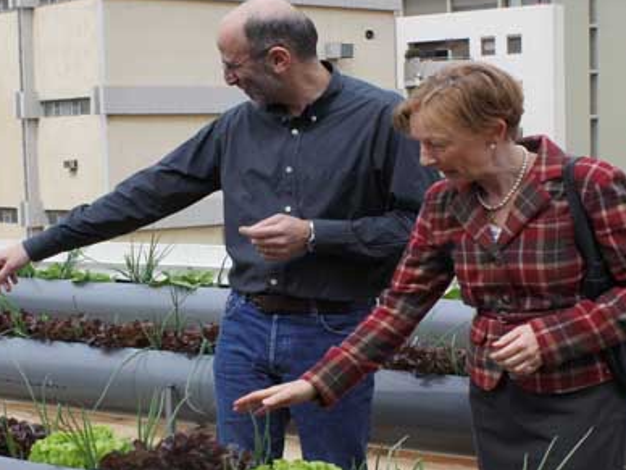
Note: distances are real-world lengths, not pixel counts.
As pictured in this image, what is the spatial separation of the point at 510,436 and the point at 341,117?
911 mm

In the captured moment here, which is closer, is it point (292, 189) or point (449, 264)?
point (449, 264)

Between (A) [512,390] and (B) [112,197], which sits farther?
(B) [112,197]

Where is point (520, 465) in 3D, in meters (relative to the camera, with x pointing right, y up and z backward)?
(0.37, -0.41, -2.45)

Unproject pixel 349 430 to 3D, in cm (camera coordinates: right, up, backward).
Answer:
(8, -43, -304)

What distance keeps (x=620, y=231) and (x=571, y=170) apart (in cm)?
13

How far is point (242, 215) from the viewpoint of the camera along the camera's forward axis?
3128mm

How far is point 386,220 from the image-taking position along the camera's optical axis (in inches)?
118

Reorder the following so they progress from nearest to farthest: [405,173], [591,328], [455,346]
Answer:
[591,328] < [405,173] < [455,346]

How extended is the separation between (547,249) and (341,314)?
32.5 inches

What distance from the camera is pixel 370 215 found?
3.08 metres

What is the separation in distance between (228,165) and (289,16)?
40cm

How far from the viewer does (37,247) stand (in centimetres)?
337

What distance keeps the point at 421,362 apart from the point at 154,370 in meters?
1.06

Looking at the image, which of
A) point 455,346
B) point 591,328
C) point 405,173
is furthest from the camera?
point 455,346

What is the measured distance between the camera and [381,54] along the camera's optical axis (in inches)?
1494

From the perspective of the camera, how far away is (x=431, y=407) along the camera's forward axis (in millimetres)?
4236

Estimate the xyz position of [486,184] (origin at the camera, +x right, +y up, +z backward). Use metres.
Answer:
(0.30, 0.09, -2.38)

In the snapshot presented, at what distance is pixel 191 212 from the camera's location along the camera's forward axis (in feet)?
107

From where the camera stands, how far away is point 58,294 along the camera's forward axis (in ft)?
21.7

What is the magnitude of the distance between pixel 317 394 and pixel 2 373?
2.97 meters

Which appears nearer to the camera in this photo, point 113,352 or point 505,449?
point 505,449

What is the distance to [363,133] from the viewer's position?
3022mm
